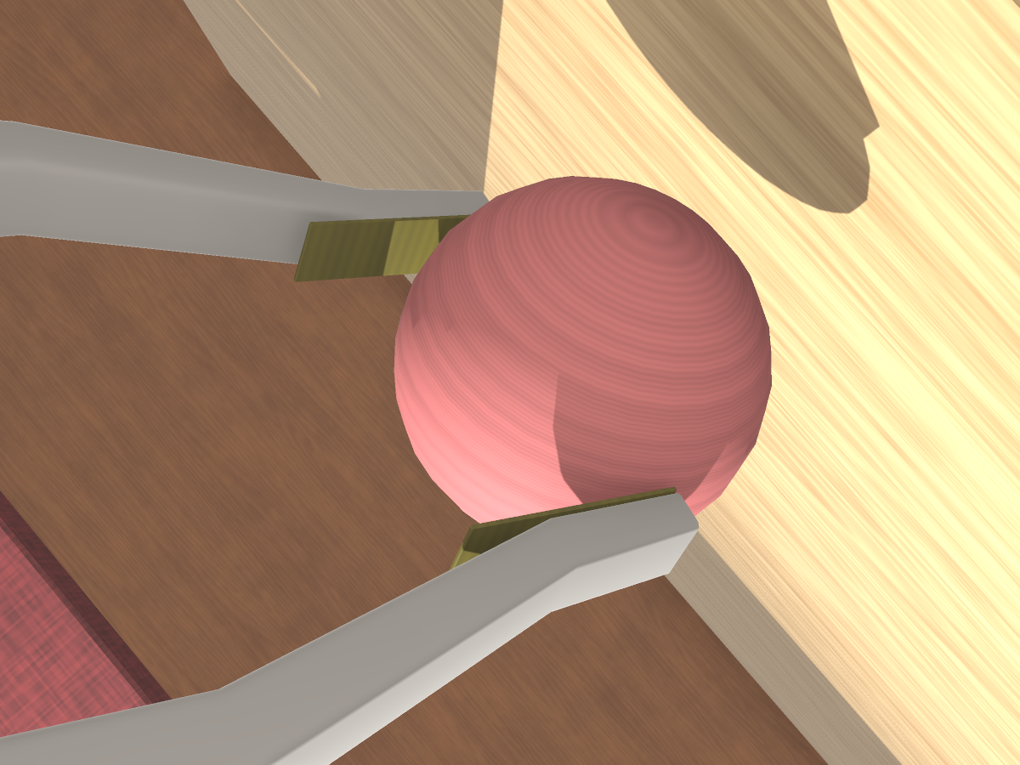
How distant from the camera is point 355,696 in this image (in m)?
0.163

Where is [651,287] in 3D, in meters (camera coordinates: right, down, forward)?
(0.022, -0.015, 0.205)

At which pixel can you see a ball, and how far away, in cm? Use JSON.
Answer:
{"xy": [581, 352], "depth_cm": 20.1}

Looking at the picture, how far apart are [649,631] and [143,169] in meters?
1.220

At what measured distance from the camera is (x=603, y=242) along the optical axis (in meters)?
0.207

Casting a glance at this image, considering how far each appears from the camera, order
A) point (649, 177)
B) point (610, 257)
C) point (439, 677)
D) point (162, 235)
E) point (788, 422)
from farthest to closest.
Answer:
1. point (788, 422)
2. point (649, 177)
3. point (162, 235)
4. point (610, 257)
5. point (439, 677)

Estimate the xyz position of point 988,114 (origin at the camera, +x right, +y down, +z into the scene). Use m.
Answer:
(0.064, -0.036, 0.175)

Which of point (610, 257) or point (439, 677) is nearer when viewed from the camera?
point (439, 677)

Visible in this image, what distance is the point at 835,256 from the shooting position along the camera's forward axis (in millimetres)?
263

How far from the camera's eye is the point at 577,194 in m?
0.217

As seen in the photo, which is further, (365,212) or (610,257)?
(365,212)

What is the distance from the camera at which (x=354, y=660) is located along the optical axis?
0.166 metres

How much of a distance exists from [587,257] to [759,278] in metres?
0.122

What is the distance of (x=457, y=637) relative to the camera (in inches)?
6.90

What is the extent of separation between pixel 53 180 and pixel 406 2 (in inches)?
9.17

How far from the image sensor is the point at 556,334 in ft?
0.663

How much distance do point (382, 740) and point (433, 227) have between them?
1208mm

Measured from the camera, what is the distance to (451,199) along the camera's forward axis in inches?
9.66
